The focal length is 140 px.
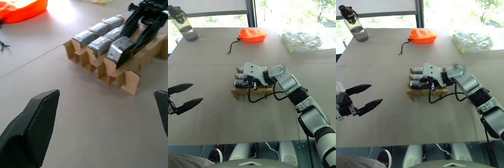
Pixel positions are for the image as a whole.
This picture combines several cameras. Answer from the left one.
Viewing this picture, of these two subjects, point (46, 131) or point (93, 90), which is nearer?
point (46, 131)

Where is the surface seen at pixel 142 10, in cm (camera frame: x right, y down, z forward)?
(11.1, -14.0, 25.4)

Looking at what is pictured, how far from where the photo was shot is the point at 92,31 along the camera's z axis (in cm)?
29.1

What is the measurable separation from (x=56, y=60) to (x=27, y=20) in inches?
9.19

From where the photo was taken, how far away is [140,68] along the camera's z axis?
0.26 m

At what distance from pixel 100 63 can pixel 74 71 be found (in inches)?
2.64

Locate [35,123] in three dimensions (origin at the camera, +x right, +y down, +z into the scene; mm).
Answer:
(-22, 19, 65)

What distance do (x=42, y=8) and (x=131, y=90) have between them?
419 mm

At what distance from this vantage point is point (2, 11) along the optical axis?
1.359 ft

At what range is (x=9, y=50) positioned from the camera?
336 millimetres

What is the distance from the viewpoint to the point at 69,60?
30.6 centimetres

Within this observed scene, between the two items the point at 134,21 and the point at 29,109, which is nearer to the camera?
the point at 29,109

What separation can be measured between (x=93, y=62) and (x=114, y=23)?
130 mm

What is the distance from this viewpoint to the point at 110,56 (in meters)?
0.23

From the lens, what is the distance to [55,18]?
443 mm

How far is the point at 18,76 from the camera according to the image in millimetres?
277

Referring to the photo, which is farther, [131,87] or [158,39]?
[158,39]
